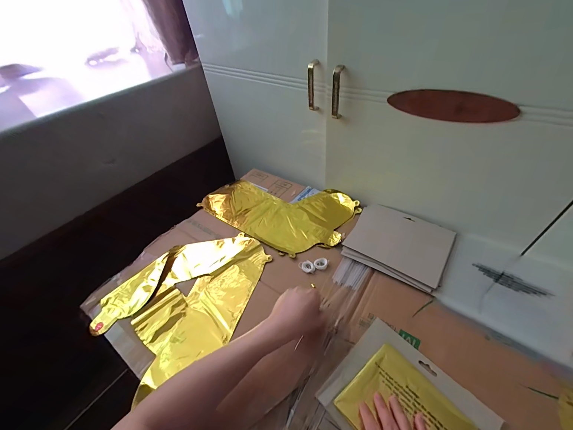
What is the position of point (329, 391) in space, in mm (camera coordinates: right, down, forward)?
(65, 268, 374)

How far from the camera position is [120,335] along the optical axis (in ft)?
1.521

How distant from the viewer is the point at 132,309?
0.501 m

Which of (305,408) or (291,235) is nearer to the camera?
(305,408)

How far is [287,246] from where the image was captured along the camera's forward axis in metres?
0.570

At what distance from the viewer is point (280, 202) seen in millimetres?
692

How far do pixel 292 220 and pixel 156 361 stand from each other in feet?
1.292

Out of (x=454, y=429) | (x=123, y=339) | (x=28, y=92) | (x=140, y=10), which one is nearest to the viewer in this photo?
(x=454, y=429)

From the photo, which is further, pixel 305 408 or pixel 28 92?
pixel 28 92

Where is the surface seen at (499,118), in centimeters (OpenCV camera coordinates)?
(34.3, -15.5, 39.7)

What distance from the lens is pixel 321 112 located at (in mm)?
583

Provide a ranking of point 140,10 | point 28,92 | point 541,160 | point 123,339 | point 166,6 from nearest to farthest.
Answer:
1. point 123,339
2. point 541,160
3. point 166,6
4. point 28,92
5. point 140,10

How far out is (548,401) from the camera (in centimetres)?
34.5

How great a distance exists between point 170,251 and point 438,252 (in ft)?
2.126

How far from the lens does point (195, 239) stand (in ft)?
1.983

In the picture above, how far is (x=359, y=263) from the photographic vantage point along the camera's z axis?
0.522 metres

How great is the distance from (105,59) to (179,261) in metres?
1.276

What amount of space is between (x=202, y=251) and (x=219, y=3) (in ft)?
4.381

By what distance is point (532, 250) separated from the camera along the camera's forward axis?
0.504m

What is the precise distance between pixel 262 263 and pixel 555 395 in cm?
49.7

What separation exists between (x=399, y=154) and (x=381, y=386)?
54.6 centimetres

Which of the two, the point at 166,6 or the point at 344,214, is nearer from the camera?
the point at 344,214

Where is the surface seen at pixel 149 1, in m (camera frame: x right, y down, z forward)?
(-0.458, -0.716, 0.825)
